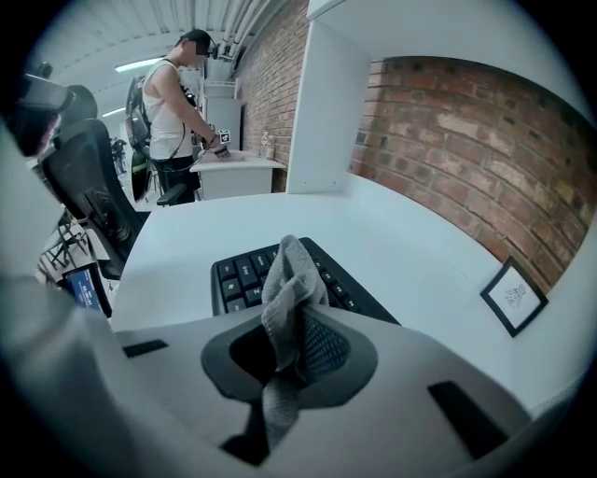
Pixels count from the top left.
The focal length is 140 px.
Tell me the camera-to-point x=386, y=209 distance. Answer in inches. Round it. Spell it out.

Fifteen inches.

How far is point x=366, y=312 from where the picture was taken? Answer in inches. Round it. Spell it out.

Five inches.

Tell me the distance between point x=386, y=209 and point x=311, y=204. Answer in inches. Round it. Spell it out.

Nine inches.

